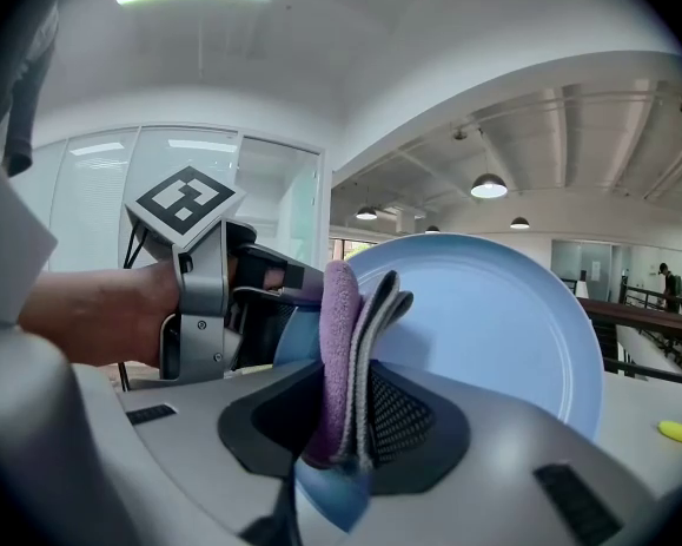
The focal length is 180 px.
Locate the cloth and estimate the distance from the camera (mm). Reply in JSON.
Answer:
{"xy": [336, 330], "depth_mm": 103}

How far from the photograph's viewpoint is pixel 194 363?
0.088 meters

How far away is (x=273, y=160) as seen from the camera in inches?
78.11

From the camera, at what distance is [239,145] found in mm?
1527

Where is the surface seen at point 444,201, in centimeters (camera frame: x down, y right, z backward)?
(-258.0, 367.5, -552.2)

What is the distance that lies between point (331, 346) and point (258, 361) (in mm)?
94

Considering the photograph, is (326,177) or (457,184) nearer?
(326,177)

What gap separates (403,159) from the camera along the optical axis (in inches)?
146.78

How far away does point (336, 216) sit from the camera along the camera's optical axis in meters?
5.377

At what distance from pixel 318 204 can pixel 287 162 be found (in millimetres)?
765

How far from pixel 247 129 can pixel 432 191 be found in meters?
5.478

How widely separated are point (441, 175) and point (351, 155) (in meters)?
3.561

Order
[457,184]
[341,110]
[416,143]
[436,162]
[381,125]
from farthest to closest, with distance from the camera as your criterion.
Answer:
[457,184], [436,162], [416,143], [341,110], [381,125]

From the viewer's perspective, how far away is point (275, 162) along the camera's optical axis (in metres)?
1.997

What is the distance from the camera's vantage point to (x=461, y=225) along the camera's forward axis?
5609 mm

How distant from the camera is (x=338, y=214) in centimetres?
539.1

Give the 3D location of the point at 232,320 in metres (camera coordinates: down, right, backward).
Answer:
(0.042, -0.096, -0.143)

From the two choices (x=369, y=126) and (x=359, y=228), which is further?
(x=359, y=228)
